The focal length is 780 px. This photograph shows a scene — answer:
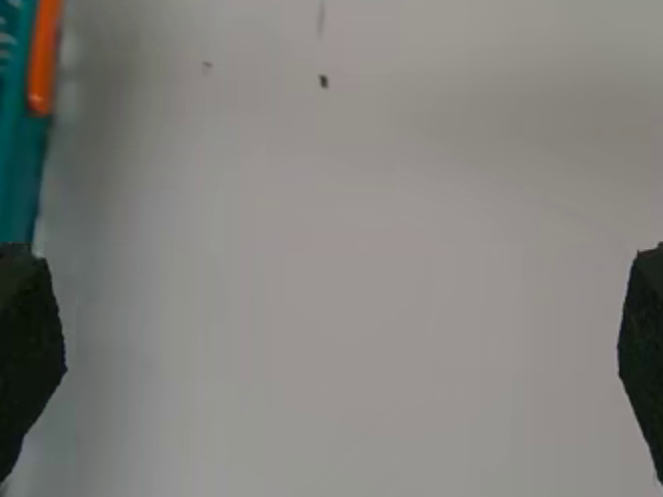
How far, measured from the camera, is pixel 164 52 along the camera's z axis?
388 millimetres

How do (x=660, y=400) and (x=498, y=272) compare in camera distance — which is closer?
(x=660, y=400)

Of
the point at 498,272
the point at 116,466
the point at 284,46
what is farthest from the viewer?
the point at 284,46

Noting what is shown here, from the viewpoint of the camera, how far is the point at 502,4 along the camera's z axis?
403 mm

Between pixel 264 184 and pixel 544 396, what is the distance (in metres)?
0.16

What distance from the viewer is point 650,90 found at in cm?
39.4

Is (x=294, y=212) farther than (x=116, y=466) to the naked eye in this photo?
Yes

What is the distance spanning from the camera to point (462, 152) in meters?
0.38

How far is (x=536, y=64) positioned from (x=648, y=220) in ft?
0.32

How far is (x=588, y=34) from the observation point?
40.1 cm

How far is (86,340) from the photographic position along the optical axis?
35.2 cm

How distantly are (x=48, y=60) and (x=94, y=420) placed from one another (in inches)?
5.92

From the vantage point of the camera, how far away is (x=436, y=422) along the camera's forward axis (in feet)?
1.14

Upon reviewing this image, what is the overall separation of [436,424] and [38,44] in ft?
0.75

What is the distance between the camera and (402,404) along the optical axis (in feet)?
1.15

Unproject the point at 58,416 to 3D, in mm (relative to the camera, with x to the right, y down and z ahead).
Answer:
(-114, 70, 344)

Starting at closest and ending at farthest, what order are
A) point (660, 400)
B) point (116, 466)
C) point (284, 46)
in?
point (660, 400) → point (116, 466) → point (284, 46)

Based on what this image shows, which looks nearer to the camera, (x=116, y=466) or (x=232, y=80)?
(x=116, y=466)

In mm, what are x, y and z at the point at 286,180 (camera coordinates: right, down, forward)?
(-21, -33, 374)

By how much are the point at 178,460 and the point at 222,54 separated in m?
0.19

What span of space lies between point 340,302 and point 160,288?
0.08m

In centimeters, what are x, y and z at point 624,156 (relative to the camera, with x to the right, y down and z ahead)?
(14.9, -4.7, 38.4)

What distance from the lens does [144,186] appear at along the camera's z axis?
37.1 centimetres
